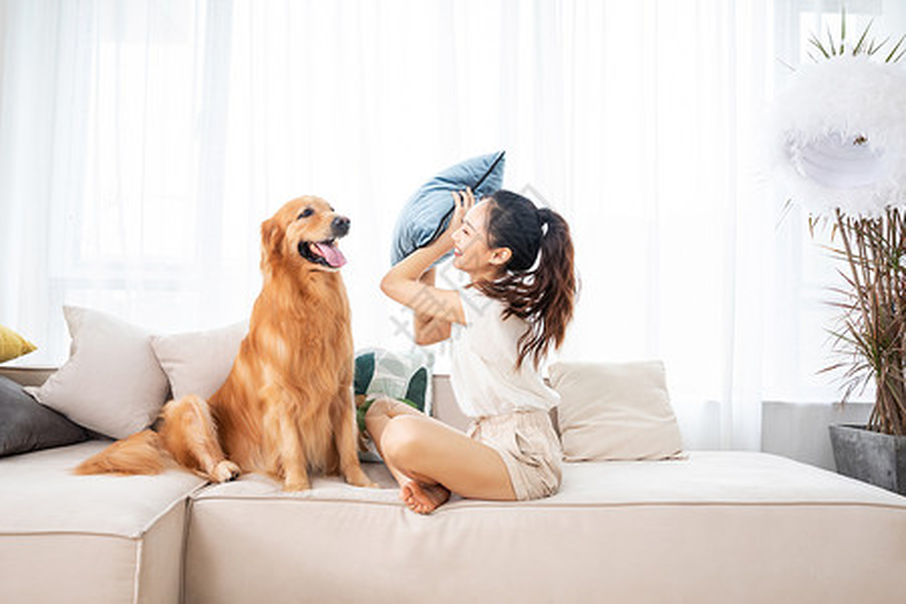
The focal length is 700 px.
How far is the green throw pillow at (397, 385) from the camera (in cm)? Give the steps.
Opposite edges: (380, 347), (380, 462)
Real size ≈ 37.7 cm
Apparent size = 462 − 347 = 115 px
Distance = focal length × real size / apparent size = 700 × 37.7 / 115 = 229.5 cm
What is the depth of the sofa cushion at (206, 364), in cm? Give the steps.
Opposite edges: (152, 340), (242, 340)
Real size ≈ 29.0 cm
Apparent size = 242 − 152 = 90 px
Distance = focal length × real size / apparent size = 700 × 29.0 / 90 = 225.6 cm
